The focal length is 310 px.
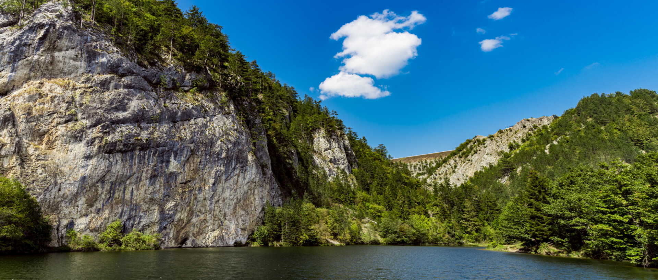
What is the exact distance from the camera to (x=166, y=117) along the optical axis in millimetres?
67750

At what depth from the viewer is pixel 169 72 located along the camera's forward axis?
73.5 metres

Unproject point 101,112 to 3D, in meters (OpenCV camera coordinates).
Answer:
(-43.89, -5.32, 58.97)

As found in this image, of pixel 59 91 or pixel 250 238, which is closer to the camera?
pixel 59 91

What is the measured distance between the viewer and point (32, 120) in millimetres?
53531

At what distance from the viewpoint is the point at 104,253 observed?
48.3m

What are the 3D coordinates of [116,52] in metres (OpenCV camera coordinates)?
(-44.80, -18.40, 64.56)

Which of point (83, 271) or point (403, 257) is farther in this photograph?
point (403, 257)

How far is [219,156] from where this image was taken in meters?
72.9

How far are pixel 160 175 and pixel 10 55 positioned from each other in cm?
3363

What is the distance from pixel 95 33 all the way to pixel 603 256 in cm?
9870

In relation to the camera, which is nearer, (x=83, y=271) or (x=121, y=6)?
(x=83, y=271)

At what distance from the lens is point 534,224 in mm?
57438

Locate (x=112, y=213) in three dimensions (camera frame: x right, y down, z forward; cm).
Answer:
(-4003, 1364, 5650)

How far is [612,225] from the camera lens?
3806 centimetres

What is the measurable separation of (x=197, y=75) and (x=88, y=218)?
40904 millimetres

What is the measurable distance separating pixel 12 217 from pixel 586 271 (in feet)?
232

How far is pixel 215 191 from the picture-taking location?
71.2 meters

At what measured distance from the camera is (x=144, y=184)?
61344 millimetres

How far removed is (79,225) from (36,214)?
647cm

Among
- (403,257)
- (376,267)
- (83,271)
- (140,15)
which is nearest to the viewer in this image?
(83,271)

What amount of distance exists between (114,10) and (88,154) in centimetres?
3439

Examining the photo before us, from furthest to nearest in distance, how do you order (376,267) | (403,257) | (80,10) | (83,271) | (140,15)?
(140,15), (80,10), (403,257), (376,267), (83,271)
